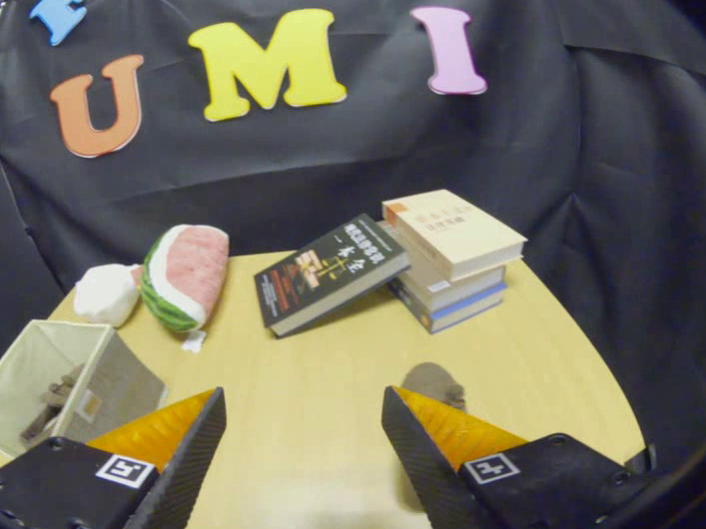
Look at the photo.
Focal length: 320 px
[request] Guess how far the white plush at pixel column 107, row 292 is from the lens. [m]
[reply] Maybe 0.490 meters.
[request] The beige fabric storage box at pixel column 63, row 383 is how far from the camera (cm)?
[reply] I'd estimate 33.6 centimeters.
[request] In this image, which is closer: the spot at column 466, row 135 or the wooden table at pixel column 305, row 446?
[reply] The closer one is the wooden table at pixel column 305, row 446.
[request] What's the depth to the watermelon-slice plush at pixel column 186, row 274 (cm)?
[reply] Its depth is about 50.7 centimeters.
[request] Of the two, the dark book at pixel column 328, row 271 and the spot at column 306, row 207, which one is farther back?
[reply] I think the spot at column 306, row 207.
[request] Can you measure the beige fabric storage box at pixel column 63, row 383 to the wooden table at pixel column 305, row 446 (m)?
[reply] That's roughly 0.429 meters.
